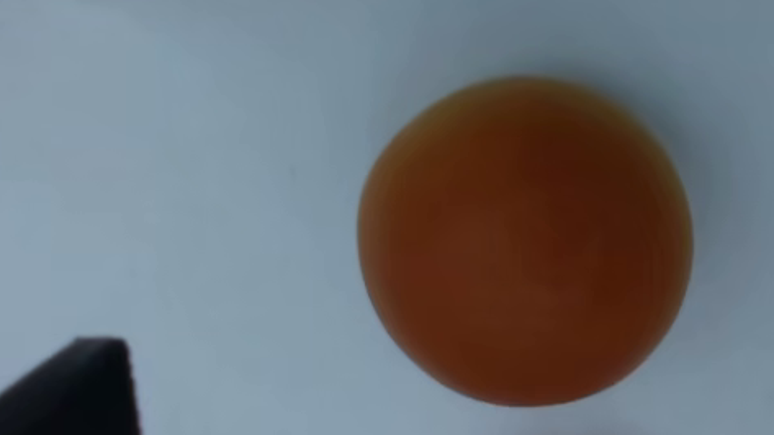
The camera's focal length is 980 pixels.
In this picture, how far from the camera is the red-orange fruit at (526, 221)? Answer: 19.3 cm
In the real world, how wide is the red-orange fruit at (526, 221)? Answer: 6.9 cm
